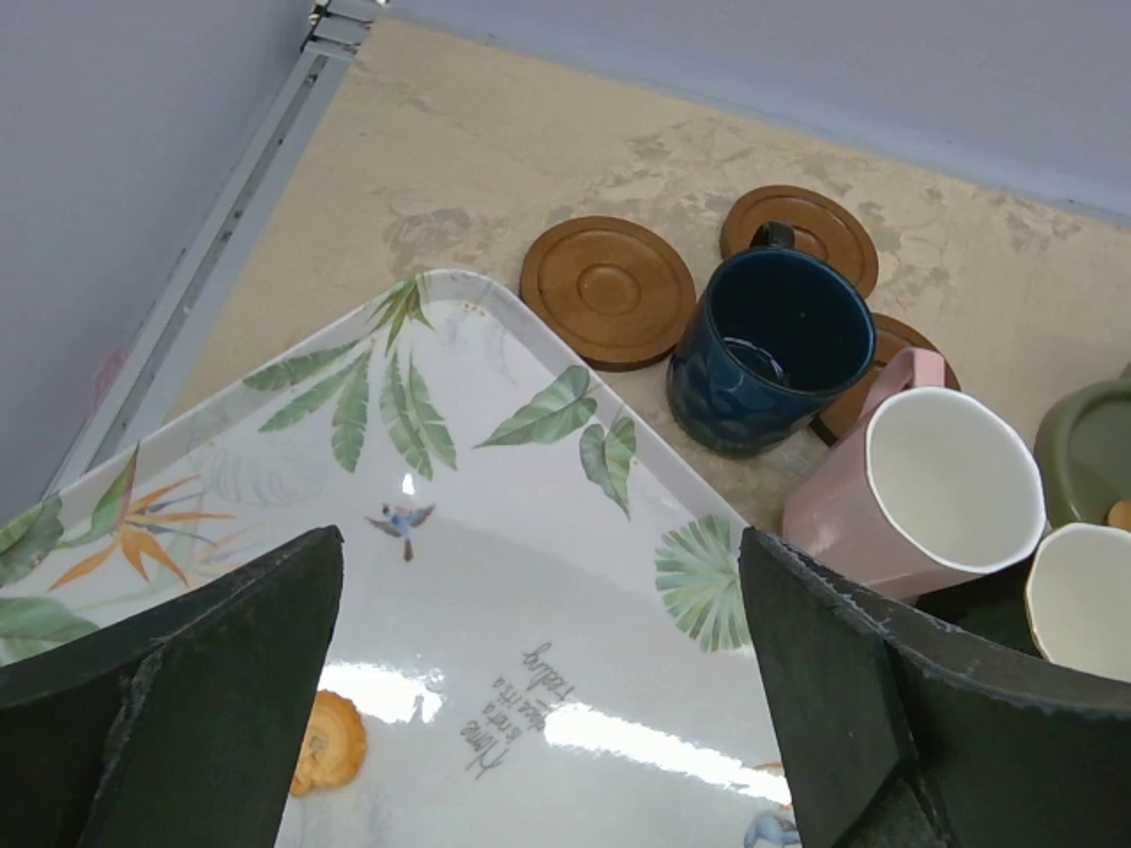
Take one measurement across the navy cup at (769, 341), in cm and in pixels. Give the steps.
Actual size ≈ 11.5 cm
Endpoints: (684, 427), (839, 273)
Size in the image = √((839 − 684)² + (427 − 273)²) = 218 px
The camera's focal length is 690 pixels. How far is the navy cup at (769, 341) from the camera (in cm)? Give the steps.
Depth = focal length × actual size / size in the image = 690 × 11.5 / 218 = 36.4 cm
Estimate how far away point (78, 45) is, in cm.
31.9
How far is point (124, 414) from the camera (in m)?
0.369
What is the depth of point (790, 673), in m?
0.115
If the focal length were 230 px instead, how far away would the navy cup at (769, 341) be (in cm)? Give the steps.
Depth = focal length × actual size / size in the image = 230 × 11.5 / 218 = 12.1 cm
